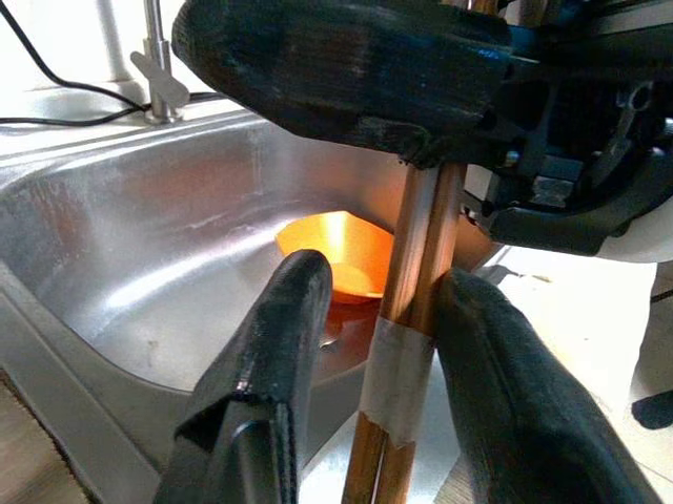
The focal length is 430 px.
> Estimate the camera's range to the point at (323, 213). (Unit: mm)
About 614mm
> The point at (380, 210) nearer to the lens than the point at (536, 231)? Reply YES or NO.
NO
> Need the closer of the point at (442, 108) and the point at (44, 200) to the camera.
The point at (442, 108)
> Compute the depth of the point at (33, 81) in camera coordinates. (Unit: mm)
About 448mm
